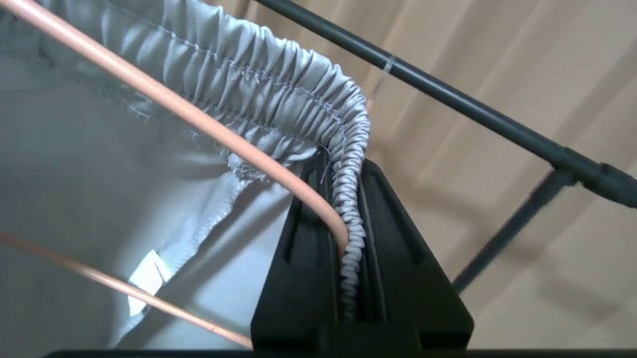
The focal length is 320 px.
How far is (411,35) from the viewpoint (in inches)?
20.92

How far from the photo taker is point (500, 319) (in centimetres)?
73.3

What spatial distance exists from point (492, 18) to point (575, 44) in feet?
0.39

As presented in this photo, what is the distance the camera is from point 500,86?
1.728 feet

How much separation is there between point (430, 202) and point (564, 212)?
233mm

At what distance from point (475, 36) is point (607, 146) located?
273 millimetres

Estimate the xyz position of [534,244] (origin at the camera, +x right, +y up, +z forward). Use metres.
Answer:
(0.425, -0.125, 0.629)

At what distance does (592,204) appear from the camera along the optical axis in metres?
0.57

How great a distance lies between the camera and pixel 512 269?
66.8cm

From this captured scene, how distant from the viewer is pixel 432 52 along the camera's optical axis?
1.745 feet

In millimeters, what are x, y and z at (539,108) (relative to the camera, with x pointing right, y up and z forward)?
(356, 114, 515)

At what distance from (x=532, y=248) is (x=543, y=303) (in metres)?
0.15

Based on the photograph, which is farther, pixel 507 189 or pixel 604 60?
pixel 507 189

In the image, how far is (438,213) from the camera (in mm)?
664

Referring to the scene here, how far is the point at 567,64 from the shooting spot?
0.47m

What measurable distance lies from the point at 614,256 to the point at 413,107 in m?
0.47

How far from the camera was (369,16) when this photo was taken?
54.6 cm

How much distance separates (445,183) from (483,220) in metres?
0.11

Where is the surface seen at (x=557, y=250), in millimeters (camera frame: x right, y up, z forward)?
(465, -136, 623)

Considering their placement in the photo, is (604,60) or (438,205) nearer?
(604,60)
